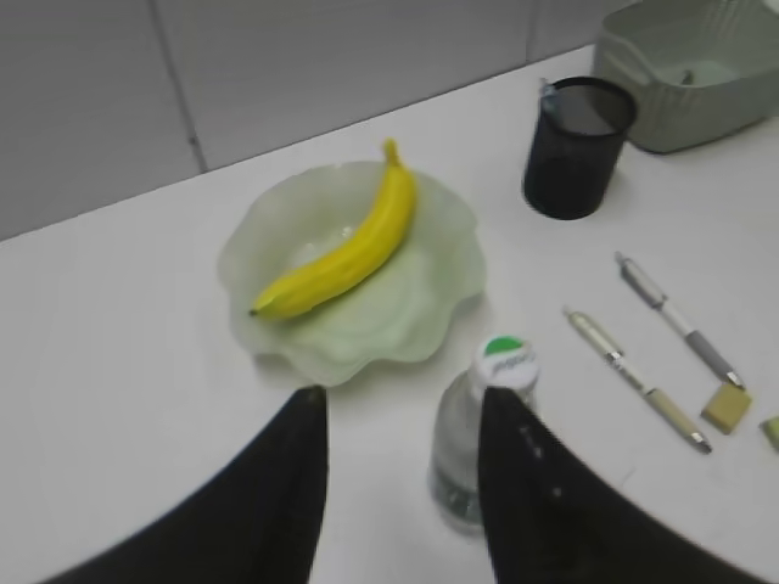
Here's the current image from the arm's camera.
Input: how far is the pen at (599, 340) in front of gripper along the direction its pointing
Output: 0.32 meters
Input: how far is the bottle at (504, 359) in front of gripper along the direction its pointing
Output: 0.15 meters
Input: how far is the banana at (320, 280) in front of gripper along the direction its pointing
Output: 0.35 meters
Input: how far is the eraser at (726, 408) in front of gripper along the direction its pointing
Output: 0.27 meters
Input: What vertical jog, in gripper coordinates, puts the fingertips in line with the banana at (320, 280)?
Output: 0.11 meters down
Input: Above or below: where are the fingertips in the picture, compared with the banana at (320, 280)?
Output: below
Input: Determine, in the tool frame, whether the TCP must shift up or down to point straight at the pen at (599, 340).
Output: down
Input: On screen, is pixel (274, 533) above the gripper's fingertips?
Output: no
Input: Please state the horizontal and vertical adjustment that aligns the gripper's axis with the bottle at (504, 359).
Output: 0.05 meters right / 0.07 meters down
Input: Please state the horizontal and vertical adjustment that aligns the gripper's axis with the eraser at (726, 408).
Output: 0.24 meters right / 0.18 meters down
